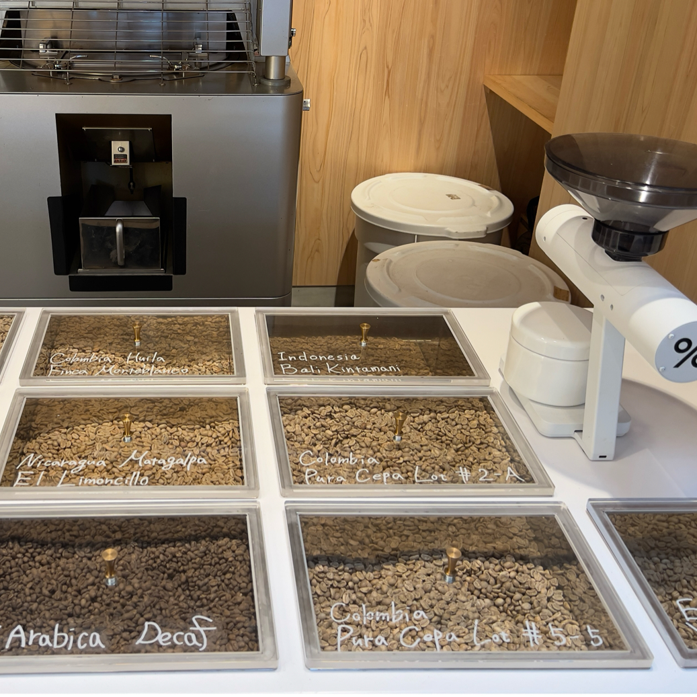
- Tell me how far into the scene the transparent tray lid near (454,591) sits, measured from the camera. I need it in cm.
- approx. 108.3 centimeters
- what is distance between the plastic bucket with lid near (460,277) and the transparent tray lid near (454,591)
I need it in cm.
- approx. 94.0 centimeters
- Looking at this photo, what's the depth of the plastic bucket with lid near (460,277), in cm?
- approx. 193.7 centimeters
